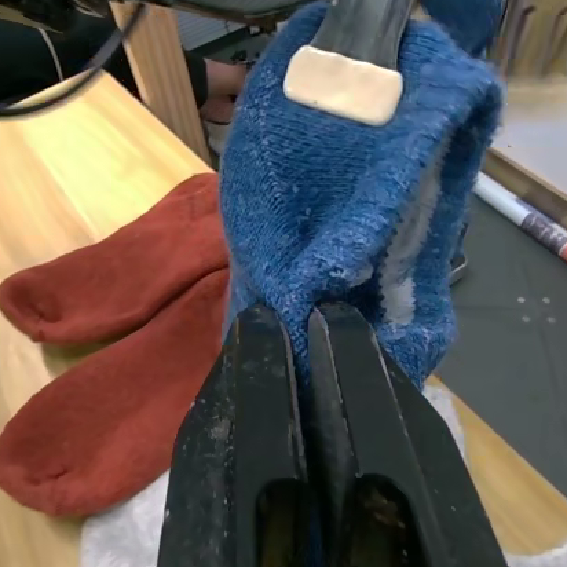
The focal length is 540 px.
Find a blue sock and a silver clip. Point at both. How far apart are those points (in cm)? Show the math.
Blue sock: at (354, 202), depth ~ 10.1 cm
Silver clip: at (370, 3), depth ~ 10.9 cm
Difference across the image ~ 4.2 cm
Depth difference = 10.9 - 10.1 = 0.8 cm
Straight-line distance = sqrt(difference across the image**2 + depth difference**2) = sqrt(4.2**2 + 0.8**2) = 4.3 cm
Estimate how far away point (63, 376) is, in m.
0.295
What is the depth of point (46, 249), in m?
0.392
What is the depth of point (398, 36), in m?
0.110
